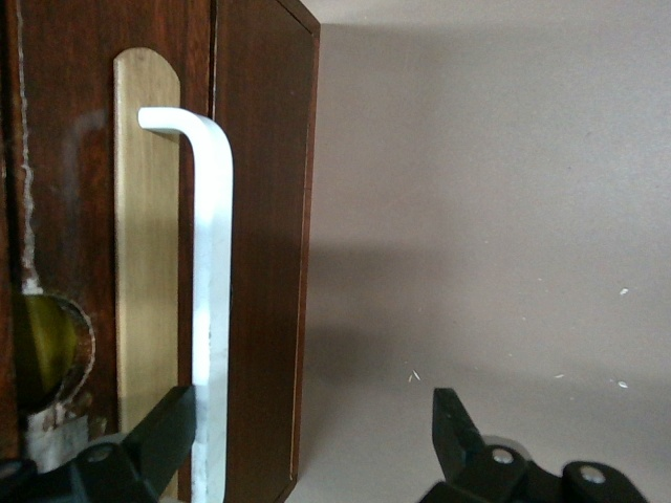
In the gripper frame, how far must I translate up or down so I'm aligned with the handle seen at [213, 159] in centimetres?
up by 9.6 centimeters
Sideways distance, fingertips to the handle seen at [213, 159] in centimetres?
left by 3.1 centimeters
Along the viewing direction, how far away is the handle seen at [213, 159] in centimetres?
13.4 centimeters
